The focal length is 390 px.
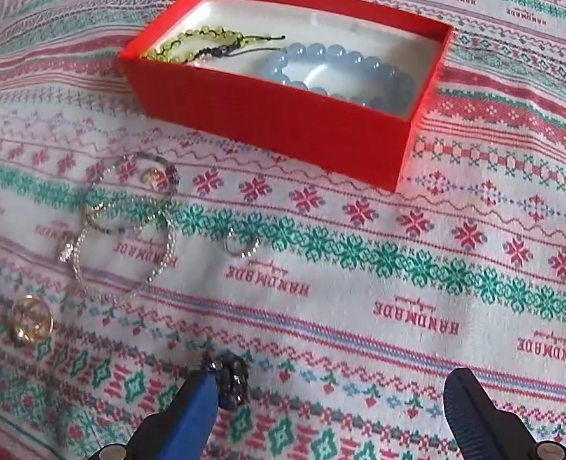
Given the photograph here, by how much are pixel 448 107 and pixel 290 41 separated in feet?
0.36

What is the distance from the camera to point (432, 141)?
0.22m

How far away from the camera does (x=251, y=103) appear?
0.20 m

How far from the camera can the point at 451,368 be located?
0.506ft

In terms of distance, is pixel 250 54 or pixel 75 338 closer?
pixel 75 338

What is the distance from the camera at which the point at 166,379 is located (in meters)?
0.17

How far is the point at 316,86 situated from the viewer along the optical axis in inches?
8.08

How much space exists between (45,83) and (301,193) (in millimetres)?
260

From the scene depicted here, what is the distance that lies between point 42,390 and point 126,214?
0.360 feet

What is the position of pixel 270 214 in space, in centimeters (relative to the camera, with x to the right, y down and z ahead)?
(-0.6, -0.8, 20.3)

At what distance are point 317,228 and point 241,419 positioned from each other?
0.10 metres

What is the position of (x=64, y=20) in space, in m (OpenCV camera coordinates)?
(-0.242, -0.231, 0.335)

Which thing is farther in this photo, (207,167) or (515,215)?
(207,167)

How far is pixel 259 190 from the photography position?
0.21 metres

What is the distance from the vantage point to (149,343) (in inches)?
6.93

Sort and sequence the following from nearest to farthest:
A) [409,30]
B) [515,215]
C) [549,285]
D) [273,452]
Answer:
[273,452], [549,285], [515,215], [409,30]

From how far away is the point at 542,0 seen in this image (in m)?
0.28

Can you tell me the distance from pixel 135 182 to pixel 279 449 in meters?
0.17

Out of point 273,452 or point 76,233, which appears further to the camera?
point 76,233

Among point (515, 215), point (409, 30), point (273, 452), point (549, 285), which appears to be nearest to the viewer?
point (273, 452)

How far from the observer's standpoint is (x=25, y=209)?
22.7 cm

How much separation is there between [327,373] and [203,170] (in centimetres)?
13.3

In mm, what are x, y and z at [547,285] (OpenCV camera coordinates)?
(135, 26, 167)
